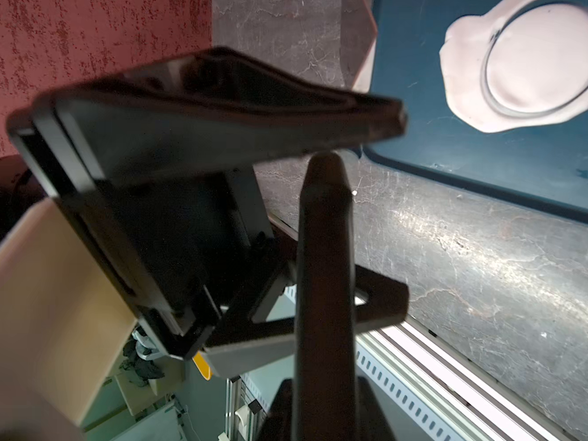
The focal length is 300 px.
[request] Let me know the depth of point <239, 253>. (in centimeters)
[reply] 14.8
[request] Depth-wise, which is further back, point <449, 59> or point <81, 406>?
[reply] point <449, 59>
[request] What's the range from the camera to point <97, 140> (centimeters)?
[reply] 8.3
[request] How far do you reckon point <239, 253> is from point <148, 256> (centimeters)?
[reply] 4.9
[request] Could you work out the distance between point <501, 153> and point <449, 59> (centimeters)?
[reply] 9.7
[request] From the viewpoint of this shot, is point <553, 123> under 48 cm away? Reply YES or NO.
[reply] YES
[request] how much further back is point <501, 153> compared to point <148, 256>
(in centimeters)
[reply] 15.7
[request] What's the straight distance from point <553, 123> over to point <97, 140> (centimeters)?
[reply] 30.8
